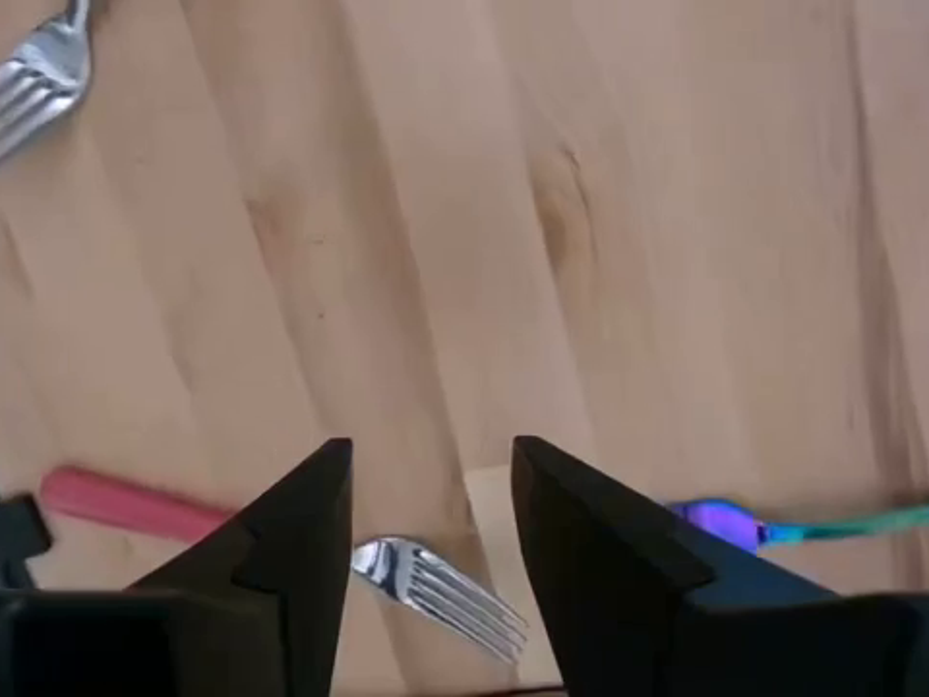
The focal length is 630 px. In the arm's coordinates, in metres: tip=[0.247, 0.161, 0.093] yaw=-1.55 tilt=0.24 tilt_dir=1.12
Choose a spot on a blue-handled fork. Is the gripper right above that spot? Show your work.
Blue-handled fork: pixel (850, 521)
Spot straight below the gripper: (478, 333)
Offset right in the picture ≈ 0.119 m
Offset up in the picture ≈ -0.056 m
Picture right, in the arm's axes = (cos(yaw), sin(yaw)) = (cos(-1.55), sin(-1.55)) = (0.021, -1.000)
Picture up, in the arm's axes = (-sin(yaw), cos(yaw)) = (1.000, 0.021)
Move = offset right * picture right + offset up * picture up = 0.119 * (0.021, -1.000) + (-0.056) * (1.000, 0.021) = (-0.054, -0.120) m
Target = tip + move = (0.247, 0.161) + (-0.054, -0.120) = (0.193, 0.041) m
Length of the move = sqrt((-0.054)^2 + (-0.120)^2) = 0.132 m
Lined up (within 0.02 m)? 0.132 >= 0.02, so no
